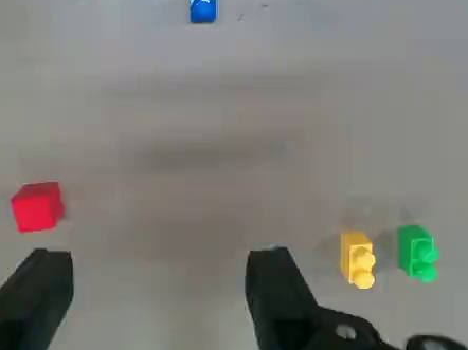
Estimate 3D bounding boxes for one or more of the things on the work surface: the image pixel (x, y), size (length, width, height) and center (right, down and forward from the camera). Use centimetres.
- red cube: [37, 206]; [5.4, 5.1, 5.5]; [-26.0, 3.9, 53.8] cm
- yellow toy brick: [358, 260]; [5.8, 3.3, 5.3]; [17.2, 11.6, 62.3] cm
- green toy brick: [417, 253]; [6.0, 3.3, 5.6]; [25.9, 10.8, 62.9] cm

